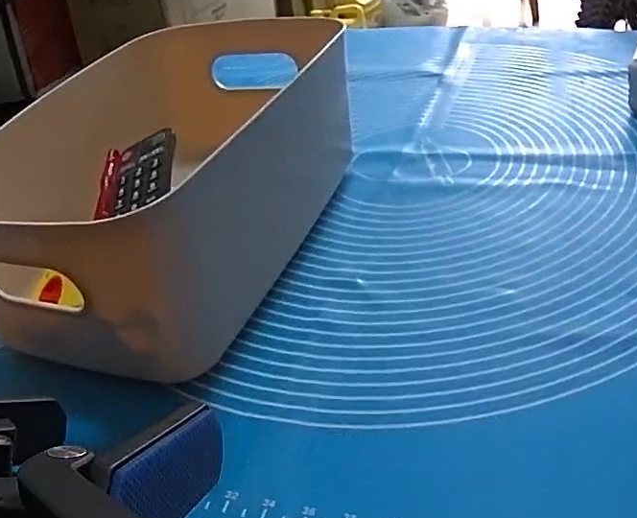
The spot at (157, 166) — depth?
Depth: 17.9 in.
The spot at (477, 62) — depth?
Depth: 28.2 in.
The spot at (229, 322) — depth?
Depth: 15.7 in.
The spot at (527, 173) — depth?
Depth: 20.3 in.
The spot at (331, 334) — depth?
Depth: 16.0 in.
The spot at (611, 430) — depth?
Depth: 12.2 in.
